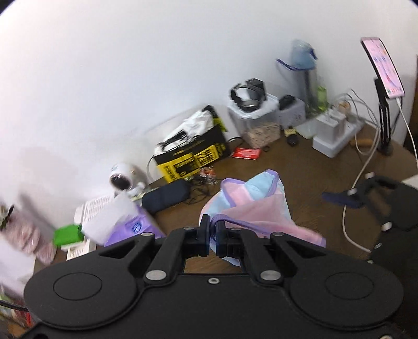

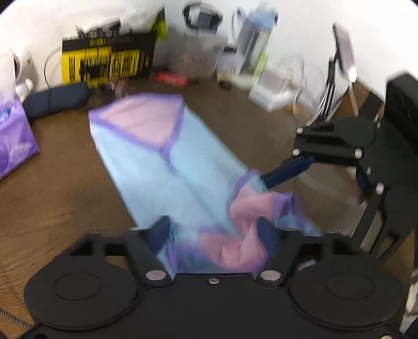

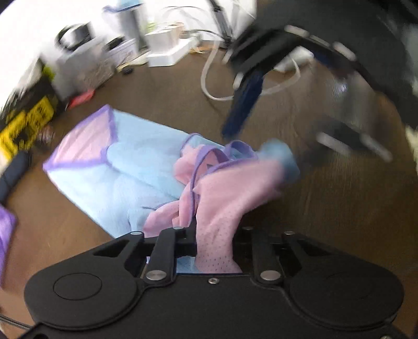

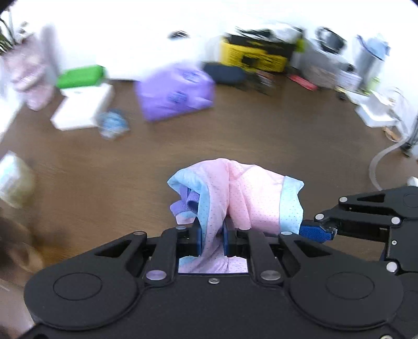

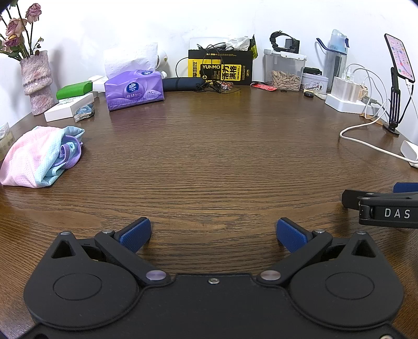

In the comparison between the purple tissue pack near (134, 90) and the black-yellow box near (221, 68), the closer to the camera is the purple tissue pack.
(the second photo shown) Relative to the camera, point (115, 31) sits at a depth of 23.7 centimeters.
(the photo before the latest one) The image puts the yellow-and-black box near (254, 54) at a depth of 41.2 centimeters.
